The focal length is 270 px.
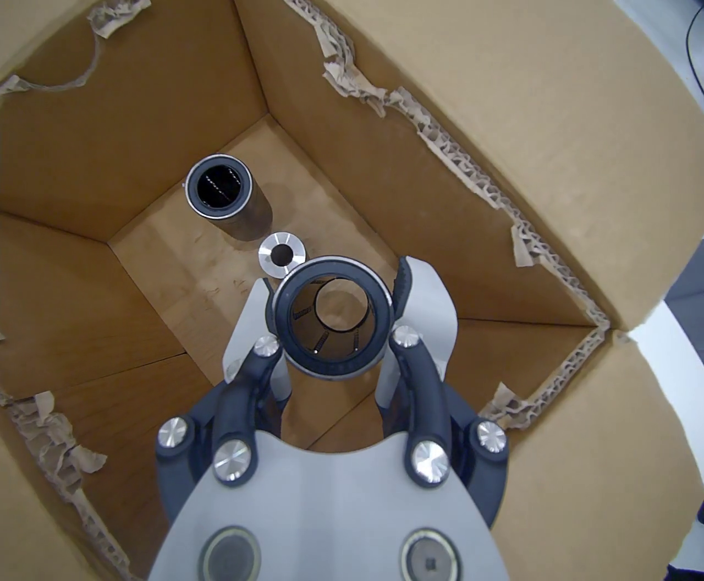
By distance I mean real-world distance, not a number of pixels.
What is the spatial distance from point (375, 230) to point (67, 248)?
266mm

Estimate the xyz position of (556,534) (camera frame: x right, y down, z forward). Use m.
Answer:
(0.092, 0.107, 0.094)

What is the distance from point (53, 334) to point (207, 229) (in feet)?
0.48

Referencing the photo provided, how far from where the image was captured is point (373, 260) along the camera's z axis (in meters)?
0.26

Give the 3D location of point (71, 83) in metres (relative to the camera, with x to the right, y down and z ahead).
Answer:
(-0.162, -0.119, 0.142)

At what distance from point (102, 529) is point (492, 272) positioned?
0.23m

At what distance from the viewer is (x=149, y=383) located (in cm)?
18.5

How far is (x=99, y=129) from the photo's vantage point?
174 mm

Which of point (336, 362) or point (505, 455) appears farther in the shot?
point (336, 362)

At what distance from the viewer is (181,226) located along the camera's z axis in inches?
10.30

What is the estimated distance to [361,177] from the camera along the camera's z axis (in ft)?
0.67

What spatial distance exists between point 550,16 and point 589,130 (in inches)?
2.38

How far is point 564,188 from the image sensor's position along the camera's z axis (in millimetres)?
102

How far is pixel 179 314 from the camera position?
0.25m

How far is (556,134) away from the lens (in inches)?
4.09

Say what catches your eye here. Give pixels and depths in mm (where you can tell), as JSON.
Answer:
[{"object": "small silver bushing", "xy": [282, 254], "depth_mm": 218}, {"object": "hollow metal cylinder", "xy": [335, 320]}, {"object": "dark metal cylinder", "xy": [223, 192], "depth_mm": 219}]

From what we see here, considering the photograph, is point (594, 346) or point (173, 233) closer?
point (594, 346)

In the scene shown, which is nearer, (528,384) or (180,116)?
(528,384)
